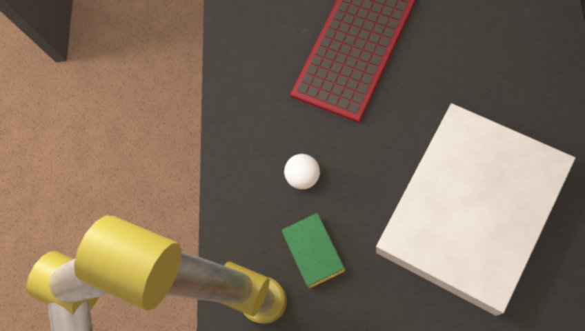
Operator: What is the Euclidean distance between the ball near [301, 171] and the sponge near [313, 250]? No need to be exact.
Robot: 13 centimetres
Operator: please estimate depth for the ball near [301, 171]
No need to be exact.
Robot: 95 centimetres
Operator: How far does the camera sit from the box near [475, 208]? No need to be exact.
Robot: 90 centimetres
